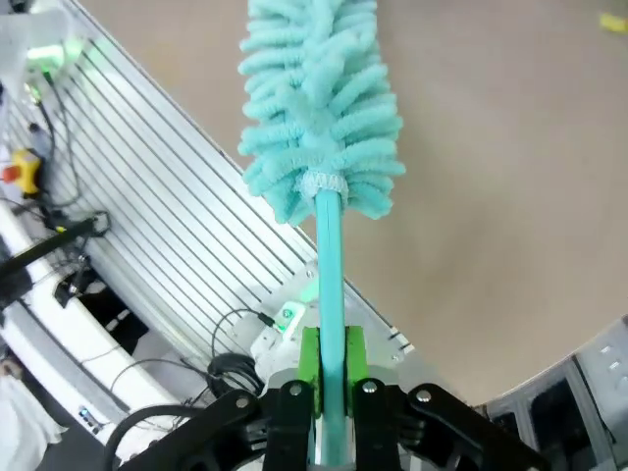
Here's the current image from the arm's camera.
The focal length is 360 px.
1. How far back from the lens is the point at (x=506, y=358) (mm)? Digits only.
369
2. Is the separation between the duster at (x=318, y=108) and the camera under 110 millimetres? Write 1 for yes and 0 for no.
0
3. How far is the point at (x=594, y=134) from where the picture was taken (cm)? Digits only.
24.3
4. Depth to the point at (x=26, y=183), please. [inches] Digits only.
24.9
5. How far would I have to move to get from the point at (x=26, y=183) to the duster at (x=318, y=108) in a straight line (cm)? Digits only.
81.0
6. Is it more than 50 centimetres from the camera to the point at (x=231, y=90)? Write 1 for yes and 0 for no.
0
